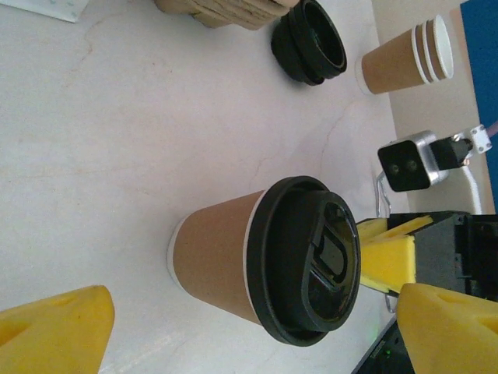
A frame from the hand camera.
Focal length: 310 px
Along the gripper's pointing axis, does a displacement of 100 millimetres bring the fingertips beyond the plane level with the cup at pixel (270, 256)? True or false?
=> True
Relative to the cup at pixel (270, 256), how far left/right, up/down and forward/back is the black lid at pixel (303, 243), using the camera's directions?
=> Right 14 millimetres, up 7 millimetres, back 5 millimetres
